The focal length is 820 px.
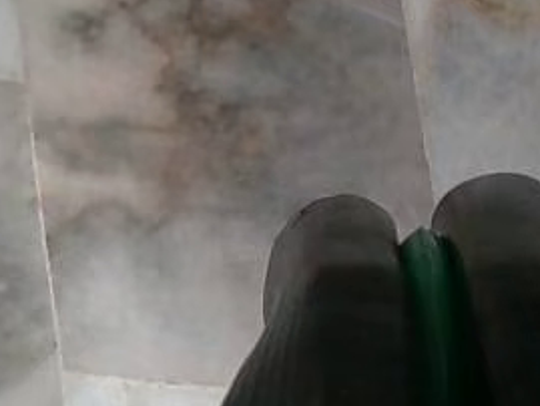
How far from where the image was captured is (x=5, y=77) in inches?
26.35

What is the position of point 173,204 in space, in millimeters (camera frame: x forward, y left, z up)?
(664, 75, -1)

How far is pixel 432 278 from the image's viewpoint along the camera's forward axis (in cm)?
7.4

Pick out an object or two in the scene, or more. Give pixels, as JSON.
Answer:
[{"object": "thin green wire hanger", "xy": [432, 364]}]

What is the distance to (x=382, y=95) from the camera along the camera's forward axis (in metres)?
0.663

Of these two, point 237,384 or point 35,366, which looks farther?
point 35,366

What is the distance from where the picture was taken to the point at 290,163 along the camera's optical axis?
66.3 centimetres

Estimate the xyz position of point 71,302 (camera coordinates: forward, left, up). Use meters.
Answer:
(0.664, 0.155, -0.078)

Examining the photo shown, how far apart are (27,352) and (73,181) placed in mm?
138

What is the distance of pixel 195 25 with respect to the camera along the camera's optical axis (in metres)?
0.666

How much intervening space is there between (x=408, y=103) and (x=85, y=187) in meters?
0.268

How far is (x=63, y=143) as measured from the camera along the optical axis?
0.667 m

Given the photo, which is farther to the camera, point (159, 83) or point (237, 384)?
point (159, 83)

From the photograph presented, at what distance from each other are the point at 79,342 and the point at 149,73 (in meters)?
0.220

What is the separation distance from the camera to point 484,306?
69 millimetres

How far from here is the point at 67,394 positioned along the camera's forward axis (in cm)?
66.2

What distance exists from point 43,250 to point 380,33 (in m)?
0.321
